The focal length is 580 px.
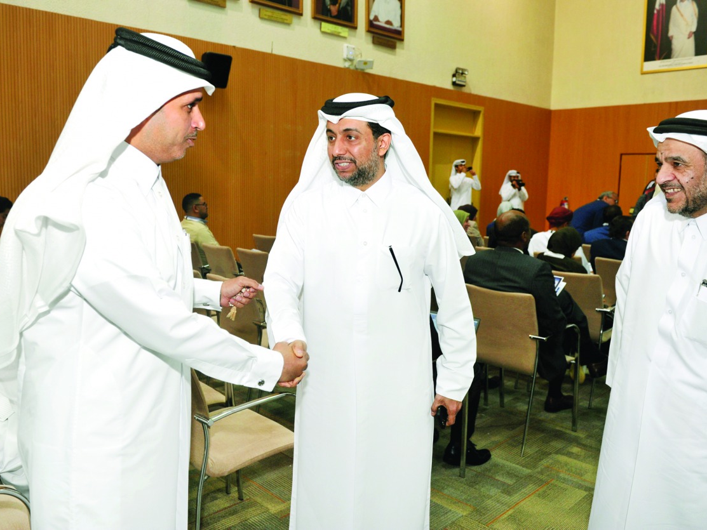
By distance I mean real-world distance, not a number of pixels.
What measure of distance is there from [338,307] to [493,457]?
6.27 feet

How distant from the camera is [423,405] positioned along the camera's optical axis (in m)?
2.13

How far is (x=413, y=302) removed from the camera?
6.98 feet

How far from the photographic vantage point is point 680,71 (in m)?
11.6

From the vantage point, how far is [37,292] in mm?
1430

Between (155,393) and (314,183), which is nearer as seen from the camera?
(155,393)

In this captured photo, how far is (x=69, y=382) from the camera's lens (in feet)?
4.84

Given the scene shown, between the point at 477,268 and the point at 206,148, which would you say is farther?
the point at 206,148

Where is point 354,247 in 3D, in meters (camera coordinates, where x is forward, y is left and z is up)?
(2.10, 0.00, 0.06)

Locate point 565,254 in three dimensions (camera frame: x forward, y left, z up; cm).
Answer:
(477, -175, 9)

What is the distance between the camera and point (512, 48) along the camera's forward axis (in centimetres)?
1206

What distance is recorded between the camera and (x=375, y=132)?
2200 mm

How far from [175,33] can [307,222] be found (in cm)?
589

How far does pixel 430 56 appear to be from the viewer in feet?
33.8

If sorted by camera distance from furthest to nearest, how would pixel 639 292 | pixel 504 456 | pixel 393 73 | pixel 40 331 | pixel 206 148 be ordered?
pixel 393 73, pixel 206 148, pixel 504 456, pixel 639 292, pixel 40 331

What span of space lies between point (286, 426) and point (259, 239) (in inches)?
121

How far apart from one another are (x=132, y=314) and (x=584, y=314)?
11.9ft

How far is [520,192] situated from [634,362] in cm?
995

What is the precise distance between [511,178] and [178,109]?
10657 mm

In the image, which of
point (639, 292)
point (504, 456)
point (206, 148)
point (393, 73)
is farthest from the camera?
point (393, 73)

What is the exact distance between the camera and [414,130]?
10.2 meters

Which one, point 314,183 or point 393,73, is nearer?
point 314,183

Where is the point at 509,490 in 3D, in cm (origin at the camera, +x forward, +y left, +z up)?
(308, -83, -120)
